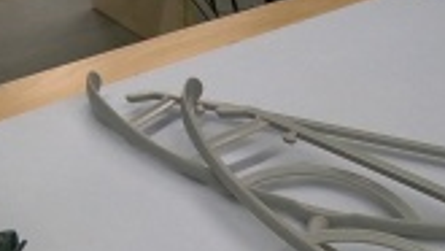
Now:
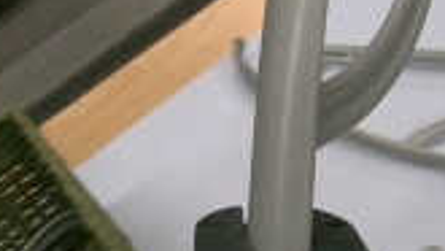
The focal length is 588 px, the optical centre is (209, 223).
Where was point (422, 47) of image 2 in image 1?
[274, 112]
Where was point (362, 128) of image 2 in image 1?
[202, 167]
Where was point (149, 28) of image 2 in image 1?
hidden
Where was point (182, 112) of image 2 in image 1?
[20, 129]
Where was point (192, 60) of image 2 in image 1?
[47, 96]
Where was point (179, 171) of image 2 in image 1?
out of view
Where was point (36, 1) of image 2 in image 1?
out of view
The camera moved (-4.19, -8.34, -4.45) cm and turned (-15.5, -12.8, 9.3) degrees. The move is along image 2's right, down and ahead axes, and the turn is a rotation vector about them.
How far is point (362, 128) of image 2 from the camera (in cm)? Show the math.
Same point in image 1: (202, 167)
Lens distortion: small
Corrected for the turn = (202, 167) rotated by (15.5, 12.8, -9.3) degrees = (316, -14)
Shift in y = -14 - 128 = -142 px
Pixels from centre = -14 - 223 = -237 px
Depth = (focal length * move down - pixels from centre * move ahead) / shift = (588 * (-8.34) - (-237) * (-4.45)) / (-142) = (-4903.92 - 1054.65) / (-142) = -5958.57 / (-142) = 42.0 cm
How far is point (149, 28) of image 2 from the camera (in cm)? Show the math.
Same point in image 1: hidden, so can't triangulate
Depth by eye: about 153.6 cm
